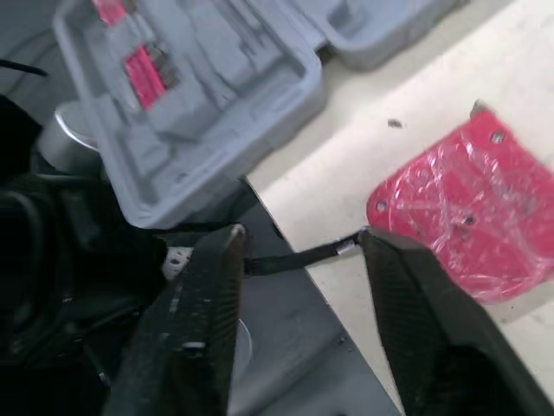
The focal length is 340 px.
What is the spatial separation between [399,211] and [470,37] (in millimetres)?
84

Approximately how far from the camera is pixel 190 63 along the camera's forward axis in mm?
191

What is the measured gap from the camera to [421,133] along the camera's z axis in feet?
0.47

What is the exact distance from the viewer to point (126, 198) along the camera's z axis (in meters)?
0.17

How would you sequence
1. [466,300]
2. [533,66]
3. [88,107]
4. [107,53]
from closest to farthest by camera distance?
[466,300], [533,66], [88,107], [107,53]

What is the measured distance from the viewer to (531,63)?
0.13 meters

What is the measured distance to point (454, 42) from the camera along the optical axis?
0.476ft

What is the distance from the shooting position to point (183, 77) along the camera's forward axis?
0.19 metres

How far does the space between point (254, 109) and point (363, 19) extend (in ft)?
0.21

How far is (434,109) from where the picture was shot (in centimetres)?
14.4

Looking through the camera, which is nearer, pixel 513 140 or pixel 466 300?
pixel 466 300

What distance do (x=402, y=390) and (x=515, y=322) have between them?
0.07 m

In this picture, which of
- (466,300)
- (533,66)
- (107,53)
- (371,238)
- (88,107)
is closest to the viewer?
(466,300)

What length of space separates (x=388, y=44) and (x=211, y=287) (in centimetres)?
13.2

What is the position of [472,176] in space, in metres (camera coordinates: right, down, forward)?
(0.070, -0.012, 0.121)

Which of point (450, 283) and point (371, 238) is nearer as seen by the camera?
point (450, 283)

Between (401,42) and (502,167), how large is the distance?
71 millimetres

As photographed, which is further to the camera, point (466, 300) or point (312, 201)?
point (312, 201)

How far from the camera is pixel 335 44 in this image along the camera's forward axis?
0.488 ft

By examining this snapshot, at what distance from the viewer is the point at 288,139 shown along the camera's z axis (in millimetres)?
166

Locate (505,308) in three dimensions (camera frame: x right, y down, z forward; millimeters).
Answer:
(81, 35, 120)

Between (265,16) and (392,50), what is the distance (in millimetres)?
65

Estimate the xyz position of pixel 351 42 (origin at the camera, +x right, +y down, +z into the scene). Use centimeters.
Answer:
(3.2, -7.3, 14.7)
